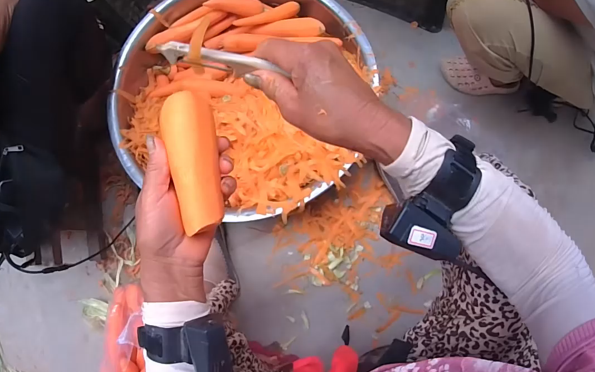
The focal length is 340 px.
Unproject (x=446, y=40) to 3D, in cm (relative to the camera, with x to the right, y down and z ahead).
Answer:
(40.7, -38.5, 79.0)

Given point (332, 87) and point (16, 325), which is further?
point (16, 325)

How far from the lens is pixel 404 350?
1.546 feet

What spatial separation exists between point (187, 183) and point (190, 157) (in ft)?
0.071

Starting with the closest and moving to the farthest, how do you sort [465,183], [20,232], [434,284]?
[465,183] < [20,232] < [434,284]

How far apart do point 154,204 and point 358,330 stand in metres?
0.593

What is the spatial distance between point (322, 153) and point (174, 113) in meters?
0.375

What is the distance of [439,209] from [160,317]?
0.844ft

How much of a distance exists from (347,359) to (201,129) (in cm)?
40.4

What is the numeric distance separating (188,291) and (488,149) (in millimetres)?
694

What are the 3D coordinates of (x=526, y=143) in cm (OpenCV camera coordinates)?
(56.1, -11.7, 69.0)

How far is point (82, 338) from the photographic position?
0.736 meters

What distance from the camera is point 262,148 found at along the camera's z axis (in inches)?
23.75

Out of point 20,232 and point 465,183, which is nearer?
point 465,183

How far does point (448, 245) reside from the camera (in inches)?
10.09

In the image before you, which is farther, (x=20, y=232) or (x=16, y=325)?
(x=16, y=325)

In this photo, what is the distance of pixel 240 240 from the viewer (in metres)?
0.744

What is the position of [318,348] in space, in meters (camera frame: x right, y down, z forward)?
(0.057, 0.357, 0.704)

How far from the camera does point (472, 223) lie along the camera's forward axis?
25.4 centimetres

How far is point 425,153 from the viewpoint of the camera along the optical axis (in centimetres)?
24.0

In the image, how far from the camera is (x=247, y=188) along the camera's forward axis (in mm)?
610

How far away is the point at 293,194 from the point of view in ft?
1.988

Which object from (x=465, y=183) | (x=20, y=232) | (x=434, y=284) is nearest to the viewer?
(x=465, y=183)
